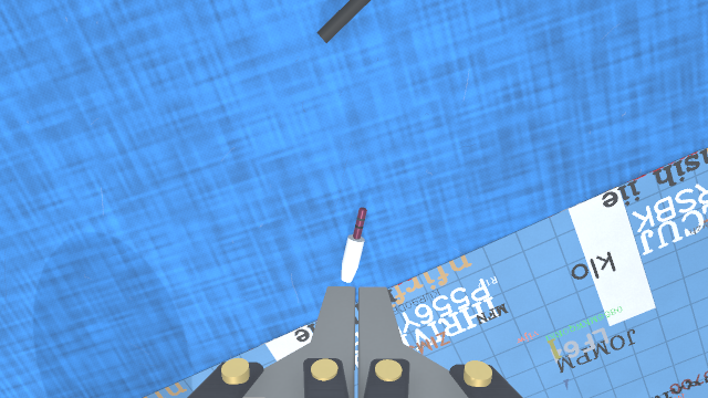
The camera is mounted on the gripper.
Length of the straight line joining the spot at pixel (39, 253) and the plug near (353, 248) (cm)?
Approx. 13.7cm.
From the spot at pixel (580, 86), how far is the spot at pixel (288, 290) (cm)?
Approx. 15.0cm.
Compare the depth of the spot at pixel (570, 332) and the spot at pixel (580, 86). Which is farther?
The spot at pixel (570, 332).
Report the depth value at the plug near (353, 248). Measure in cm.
Approx. 18.5cm.
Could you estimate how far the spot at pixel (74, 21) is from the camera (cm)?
Approx. 16.1cm.
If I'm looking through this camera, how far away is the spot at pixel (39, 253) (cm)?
Approx. 19.0cm.
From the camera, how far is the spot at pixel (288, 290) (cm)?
Approx. 19.9cm.
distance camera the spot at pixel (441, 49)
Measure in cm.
Approx. 16.8cm.
